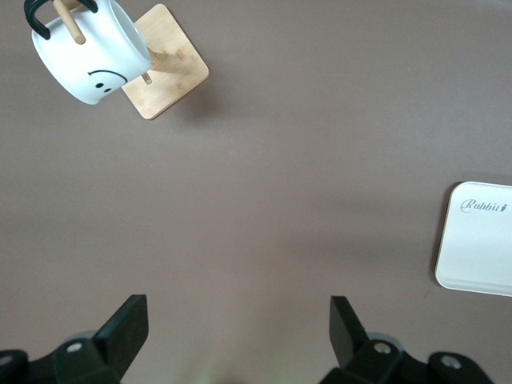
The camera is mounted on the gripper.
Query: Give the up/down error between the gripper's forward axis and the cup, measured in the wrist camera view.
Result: up 0.181 m
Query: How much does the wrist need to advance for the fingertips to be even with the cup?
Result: about 0.181 m
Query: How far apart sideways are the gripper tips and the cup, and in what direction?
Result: left 0.169 m
